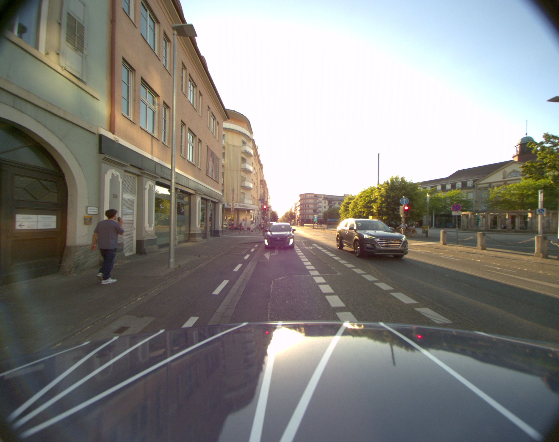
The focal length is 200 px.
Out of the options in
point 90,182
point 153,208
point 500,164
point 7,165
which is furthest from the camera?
point 500,164

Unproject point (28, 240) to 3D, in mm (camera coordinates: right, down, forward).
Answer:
(-5524, 373, 4307)

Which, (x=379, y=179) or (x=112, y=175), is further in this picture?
(x=379, y=179)

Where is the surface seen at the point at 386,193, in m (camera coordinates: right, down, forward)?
(12.58, -3.51, 23.36)

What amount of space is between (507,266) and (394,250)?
211 inches

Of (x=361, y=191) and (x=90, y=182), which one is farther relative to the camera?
(x=361, y=191)

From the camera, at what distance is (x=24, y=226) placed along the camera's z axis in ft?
14.0

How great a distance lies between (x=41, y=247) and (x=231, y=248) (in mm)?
7106

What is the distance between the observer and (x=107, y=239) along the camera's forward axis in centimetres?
429

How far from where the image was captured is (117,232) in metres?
4.50

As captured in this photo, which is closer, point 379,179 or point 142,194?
point 142,194

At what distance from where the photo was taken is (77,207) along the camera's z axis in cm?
511

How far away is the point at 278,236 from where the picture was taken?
37.4ft

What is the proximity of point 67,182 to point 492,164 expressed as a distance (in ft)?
395

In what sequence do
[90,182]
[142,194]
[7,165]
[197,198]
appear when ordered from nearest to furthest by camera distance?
[7,165] → [90,182] → [142,194] → [197,198]

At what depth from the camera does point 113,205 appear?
6.02 metres

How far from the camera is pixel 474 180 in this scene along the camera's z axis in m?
79.3

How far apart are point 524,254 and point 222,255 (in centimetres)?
1630

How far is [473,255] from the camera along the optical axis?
417 inches

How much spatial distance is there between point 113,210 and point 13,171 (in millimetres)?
2157

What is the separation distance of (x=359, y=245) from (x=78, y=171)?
9.22 metres

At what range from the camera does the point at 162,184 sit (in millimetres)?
8679

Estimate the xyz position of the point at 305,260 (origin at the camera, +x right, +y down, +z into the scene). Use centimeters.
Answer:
(103, 157, 830)
